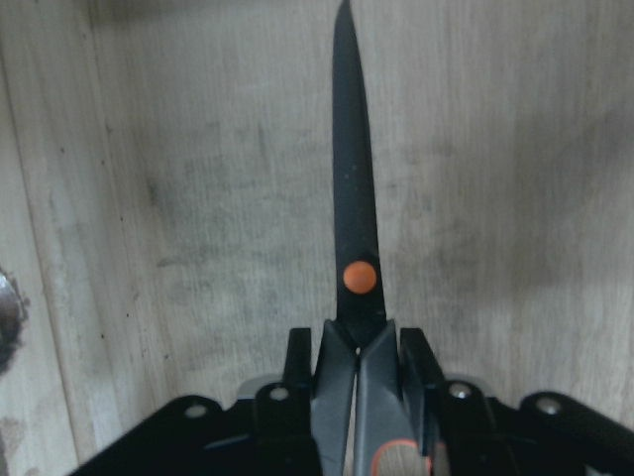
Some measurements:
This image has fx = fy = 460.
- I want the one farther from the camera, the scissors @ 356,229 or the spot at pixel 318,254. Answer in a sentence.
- In this photo, of the scissors @ 356,229 and the spot at pixel 318,254, the more distant one is the spot at pixel 318,254.
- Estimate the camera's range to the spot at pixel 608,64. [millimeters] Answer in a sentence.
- Measured from the camera, the spot at pixel 608,64 is 164 millimeters away.
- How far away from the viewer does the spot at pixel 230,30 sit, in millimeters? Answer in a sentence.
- The spot at pixel 230,30 appears at a camera distance of 178 millimeters.
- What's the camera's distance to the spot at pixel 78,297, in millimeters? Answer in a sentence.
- Seen from the camera, the spot at pixel 78,297 lies at a depth of 167 millimeters.
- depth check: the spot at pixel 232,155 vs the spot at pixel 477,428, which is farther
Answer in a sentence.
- Ranking the spot at pixel 232,155 and the spot at pixel 477,428 by depth, the farther comes out as the spot at pixel 232,155.
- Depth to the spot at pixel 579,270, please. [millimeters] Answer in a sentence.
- The spot at pixel 579,270 sits 173 millimeters from the camera.
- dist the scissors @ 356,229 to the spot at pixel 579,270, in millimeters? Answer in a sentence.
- The actual distance between the scissors @ 356,229 and the spot at pixel 579,270 is close to 94 millimeters.
